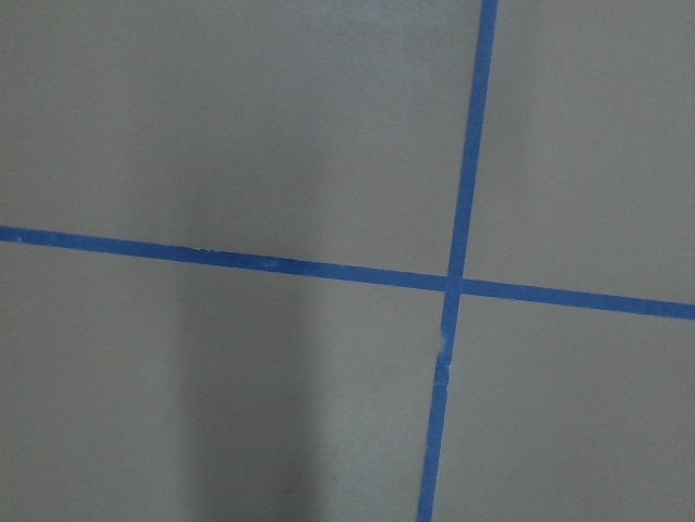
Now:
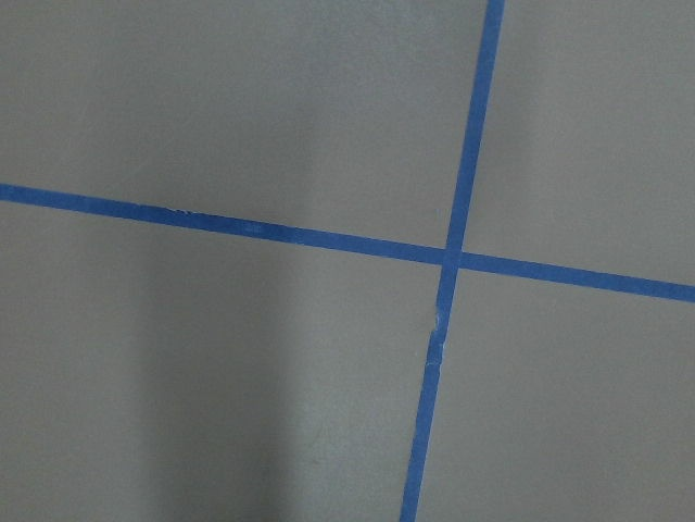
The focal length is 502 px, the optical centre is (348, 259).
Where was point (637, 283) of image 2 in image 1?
[631, 302]
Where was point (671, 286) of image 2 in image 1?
[664, 304]
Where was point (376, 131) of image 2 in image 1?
[379, 170]
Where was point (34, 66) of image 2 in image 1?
[72, 126]
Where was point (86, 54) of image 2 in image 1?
[117, 114]
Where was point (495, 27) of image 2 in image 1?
[485, 72]
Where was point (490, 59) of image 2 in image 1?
[481, 101]
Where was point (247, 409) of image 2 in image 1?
[269, 430]
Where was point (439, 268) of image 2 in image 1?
[442, 294]
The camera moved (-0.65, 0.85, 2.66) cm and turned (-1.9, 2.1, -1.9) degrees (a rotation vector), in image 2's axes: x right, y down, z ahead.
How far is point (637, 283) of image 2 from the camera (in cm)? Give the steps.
In image 1: (631, 302)
Lens distortion: small
Corrected for the turn = (631, 302) rotated by (1.9, -2.1, 1.9) degrees = (605, 293)
Shift in x = 605 − 637 = -32 px
Pixels from centre = 605 − 348 = 257 px
Depth = (focal length × move right − pixels from centre × move ahead) / shift = (502 × (-0.65) − 257 × 2.66) / (-32) = (-326.3 − 683.62) / (-32) = -1009.92 / (-32) = 31.6 cm
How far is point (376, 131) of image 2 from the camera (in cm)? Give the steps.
In image 1: (379, 170)
Lens distortion: small
Corrected for the turn = (379, 170) rotated by (1.9, -2.1, 1.9) degrees = (364, 154)
Shift in y = 154 − 131 = 23 px
Pixels from centre = 154 − 259 = -105 px
Depth = (focal length × move down − pixels from centre × move ahead) / shift = (502 × 0.85 − (-105) × 2.66) / 23 = (426.7 − (-279.3)) / 23 = 706 / 23 = 30.7 cm
